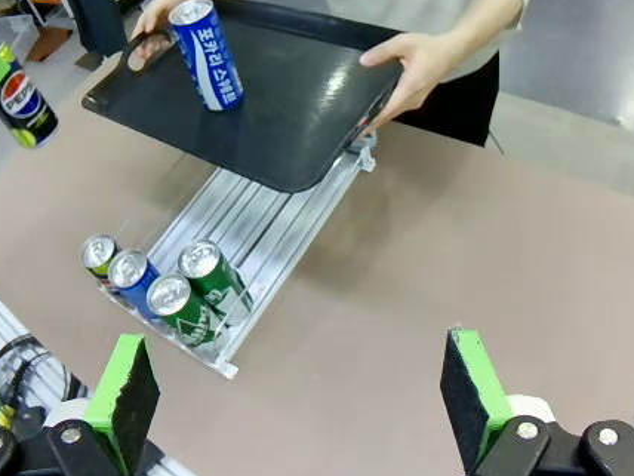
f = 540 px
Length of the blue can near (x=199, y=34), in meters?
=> Around 0.137 m, longest side.
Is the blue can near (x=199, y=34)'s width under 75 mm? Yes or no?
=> yes
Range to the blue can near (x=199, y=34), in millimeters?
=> The camera is 582 mm from the blue can near (x=199, y=34).
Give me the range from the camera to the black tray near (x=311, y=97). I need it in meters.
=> It's roughly 0.627 m from the lens.
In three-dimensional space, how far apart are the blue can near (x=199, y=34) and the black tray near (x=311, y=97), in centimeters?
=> My estimate is 15.0 cm.
